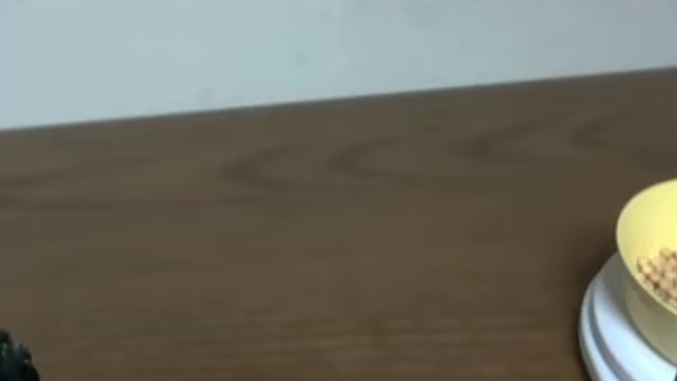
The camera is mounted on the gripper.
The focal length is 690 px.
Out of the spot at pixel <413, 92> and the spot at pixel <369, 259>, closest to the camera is the spot at pixel <369, 259>.
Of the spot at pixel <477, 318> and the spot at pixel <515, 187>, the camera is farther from the spot at pixel <515, 187>.
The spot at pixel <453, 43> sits 61.6 cm from the camera.
